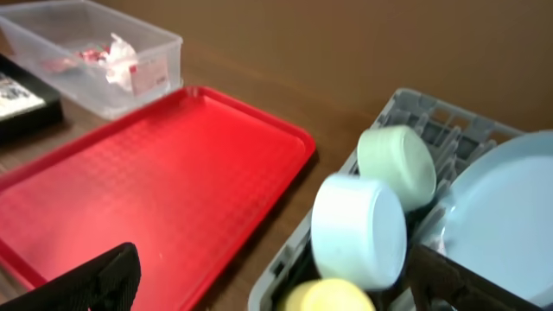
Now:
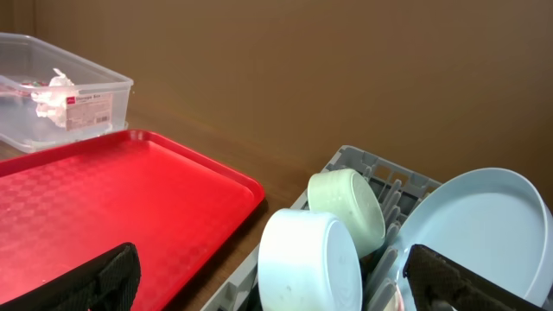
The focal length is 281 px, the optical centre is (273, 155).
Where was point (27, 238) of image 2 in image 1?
[126, 196]
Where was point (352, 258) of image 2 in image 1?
[397, 220]
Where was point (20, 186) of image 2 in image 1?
[111, 151]
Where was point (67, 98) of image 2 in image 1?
[130, 68]
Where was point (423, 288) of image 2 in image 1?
on the gripper
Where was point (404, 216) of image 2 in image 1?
[462, 162]
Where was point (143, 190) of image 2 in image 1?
[205, 148]
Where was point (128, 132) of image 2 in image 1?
[184, 90]
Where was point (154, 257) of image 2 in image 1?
[223, 210]
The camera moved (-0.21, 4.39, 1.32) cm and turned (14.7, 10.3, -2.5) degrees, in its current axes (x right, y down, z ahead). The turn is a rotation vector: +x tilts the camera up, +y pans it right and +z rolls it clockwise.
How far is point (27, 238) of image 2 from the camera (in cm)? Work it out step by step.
Match in image 1: (126, 196)
Lens distortion: small
Without the rotation = (126, 196) rotated by (-14.7, -10.3, 2.5) degrees = (35, 276)
Parallax in y = 276 - 238 = 38 px
Pixels from centre = 276 - 155 = 121 px
Depth = (focal length * move down - pixels from centre * move ahead) / parallax = (281 * 4.39 - 121 * 1.32) / 38 = (1233.59 - 159.72) / 38 = 1073.87 / 38 = 28.3 cm
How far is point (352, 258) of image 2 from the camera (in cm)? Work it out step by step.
Match in image 1: (397, 220)
Lens distortion: small
Without the rotation = (397, 220) rotated by (-14.7, -10.3, 2.5) degrees = (345, 300)
Parallax in y = 300 - 258 = 42 px
Pixels from centre = 300 - 155 = 145 px
Depth = (focal length * move down - pixels from centre * move ahead) / parallax = (281 * 4.39 - 145 * 1.32) / 42 = (1233.59 - 191.4) / 42 = 1042.19 / 42 = 24.8 cm
